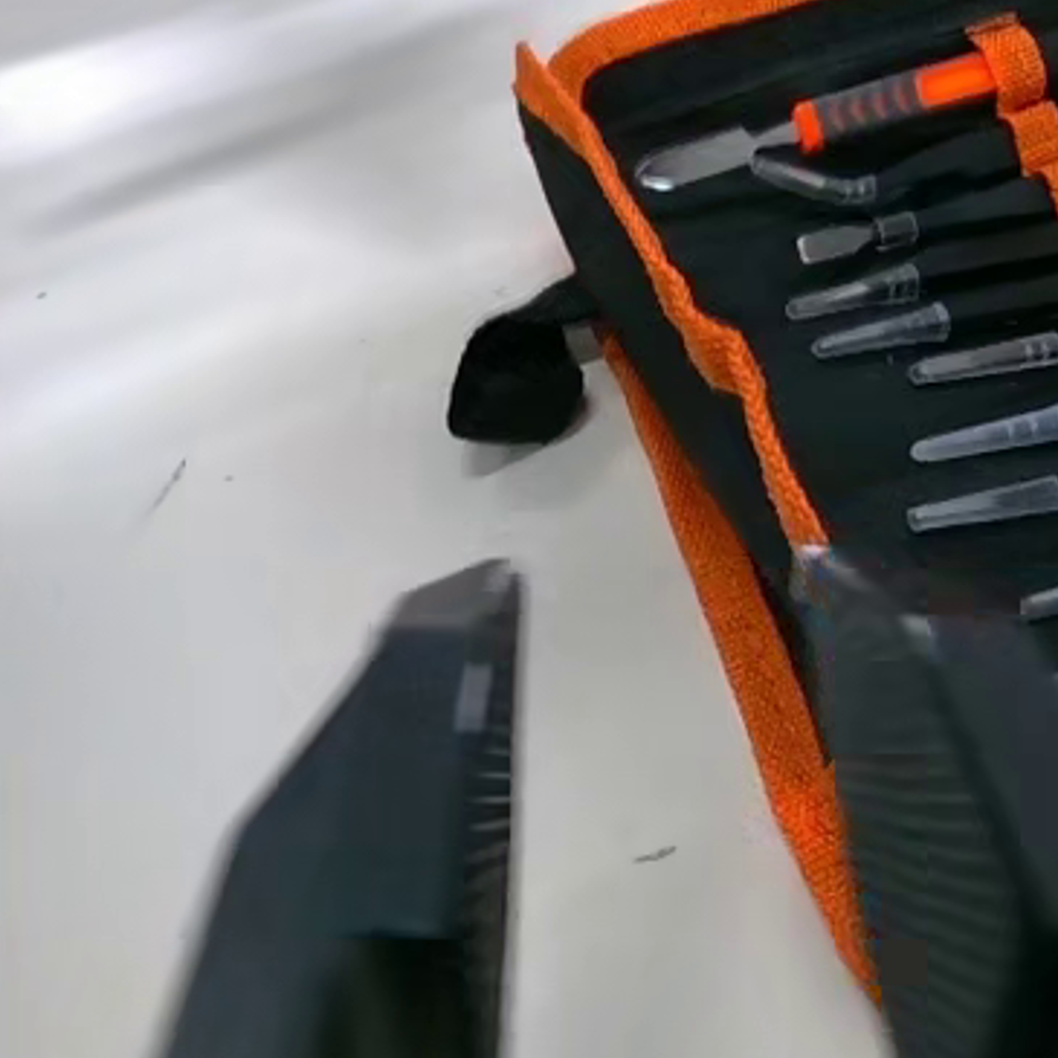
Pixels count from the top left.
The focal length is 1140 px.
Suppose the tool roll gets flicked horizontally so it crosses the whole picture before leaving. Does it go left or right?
Left.
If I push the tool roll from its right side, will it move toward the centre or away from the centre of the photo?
Toward the centre.
